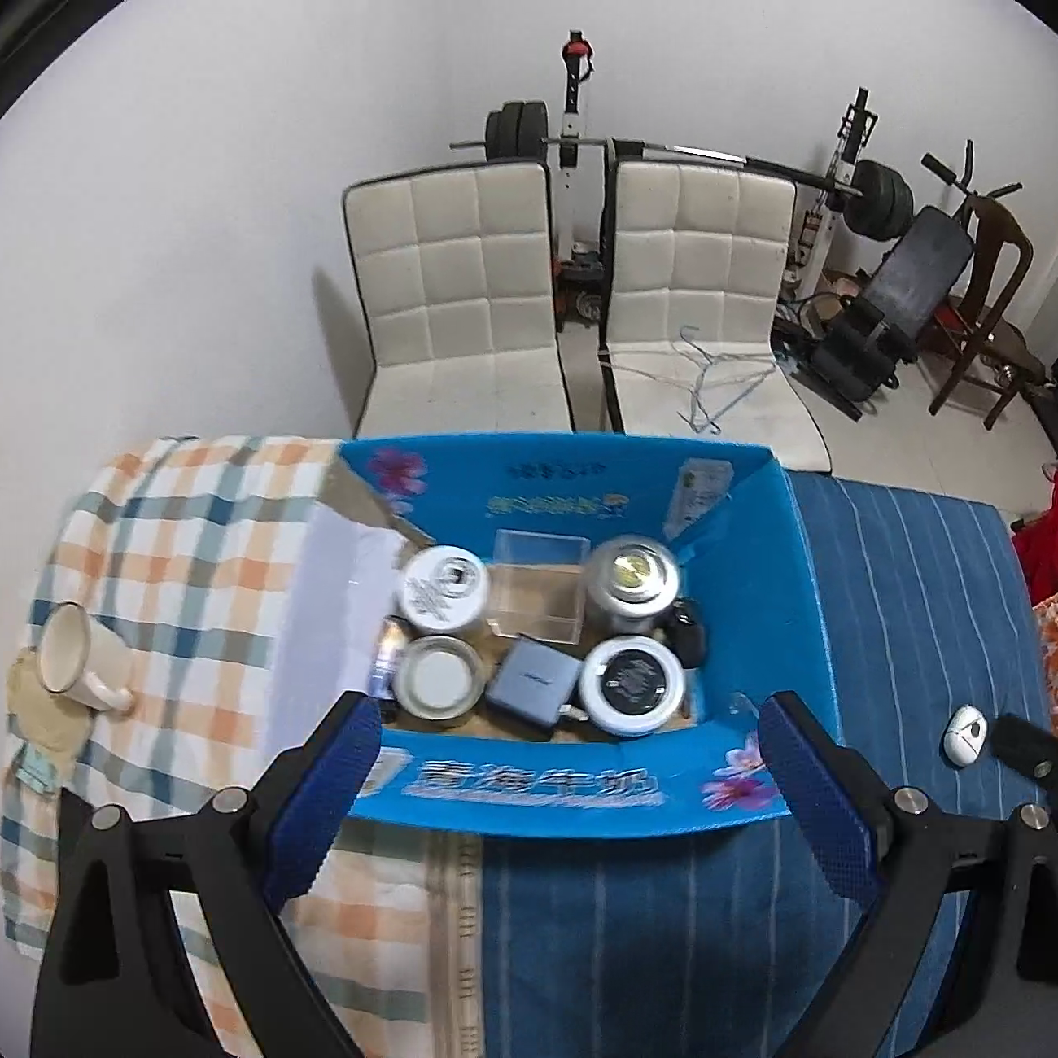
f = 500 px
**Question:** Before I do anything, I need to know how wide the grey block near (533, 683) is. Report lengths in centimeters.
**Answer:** 5.4cm

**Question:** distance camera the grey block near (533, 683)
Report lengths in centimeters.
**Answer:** 34.1cm

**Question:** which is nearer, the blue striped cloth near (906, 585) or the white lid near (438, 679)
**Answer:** the white lid

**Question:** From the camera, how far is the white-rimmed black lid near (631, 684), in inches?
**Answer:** 13.4in

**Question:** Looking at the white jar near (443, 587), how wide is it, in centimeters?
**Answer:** 7.1cm

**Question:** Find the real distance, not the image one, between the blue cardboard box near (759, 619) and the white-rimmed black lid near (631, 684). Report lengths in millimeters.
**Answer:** 100mm

